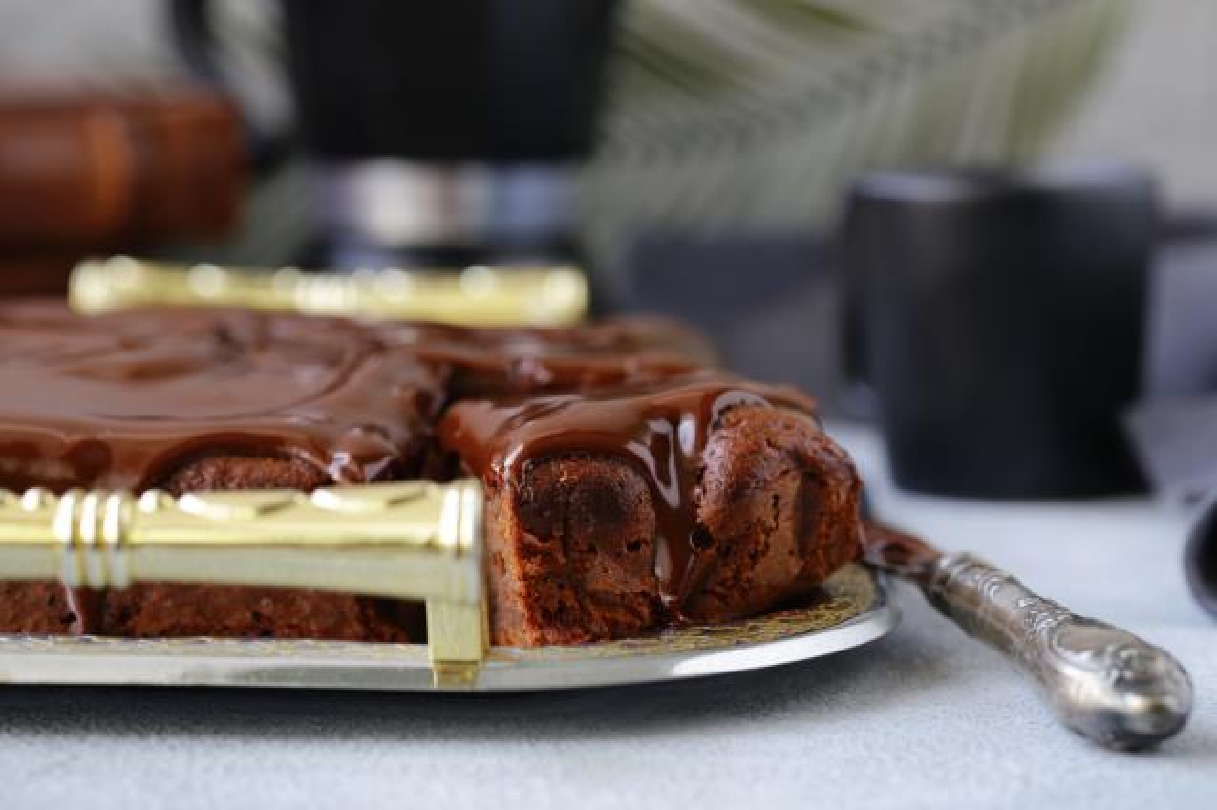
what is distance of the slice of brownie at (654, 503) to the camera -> approximately 20.7 in
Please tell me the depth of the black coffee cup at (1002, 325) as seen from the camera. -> approximately 27.8 in
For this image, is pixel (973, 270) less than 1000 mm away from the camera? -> yes
